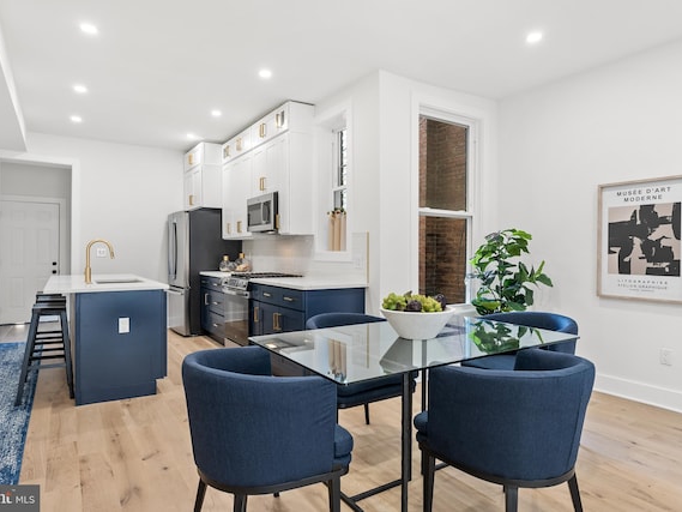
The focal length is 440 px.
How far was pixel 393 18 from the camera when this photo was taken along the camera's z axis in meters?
2.98

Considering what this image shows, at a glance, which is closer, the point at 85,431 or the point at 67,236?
the point at 85,431

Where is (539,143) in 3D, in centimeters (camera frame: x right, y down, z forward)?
(186, -105, 416)

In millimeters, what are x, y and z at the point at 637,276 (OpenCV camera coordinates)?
(2310, 159, 3474)

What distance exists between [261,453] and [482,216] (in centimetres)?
368

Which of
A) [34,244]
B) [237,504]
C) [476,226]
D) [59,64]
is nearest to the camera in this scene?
[237,504]

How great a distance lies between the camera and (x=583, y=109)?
151 inches

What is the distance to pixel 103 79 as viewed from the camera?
407cm

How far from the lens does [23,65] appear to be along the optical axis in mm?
3750

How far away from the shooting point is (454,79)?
401cm

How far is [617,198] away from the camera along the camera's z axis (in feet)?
11.8

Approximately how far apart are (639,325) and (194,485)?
337 cm

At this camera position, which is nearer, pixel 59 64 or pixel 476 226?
pixel 59 64

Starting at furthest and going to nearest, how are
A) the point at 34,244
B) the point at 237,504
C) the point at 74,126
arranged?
the point at 34,244
the point at 74,126
the point at 237,504

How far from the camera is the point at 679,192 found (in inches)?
127

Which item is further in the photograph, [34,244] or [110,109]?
[34,244]

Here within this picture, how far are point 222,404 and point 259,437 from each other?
155mm

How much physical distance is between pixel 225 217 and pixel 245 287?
6.18 feet

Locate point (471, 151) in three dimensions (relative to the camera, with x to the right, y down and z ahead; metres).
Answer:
(1.33, -1.06, 4.54)

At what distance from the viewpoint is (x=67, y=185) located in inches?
281

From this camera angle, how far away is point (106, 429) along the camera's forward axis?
9.39ft

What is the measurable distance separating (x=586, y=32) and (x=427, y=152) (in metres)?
1.58

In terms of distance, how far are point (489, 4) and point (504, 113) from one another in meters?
1.86
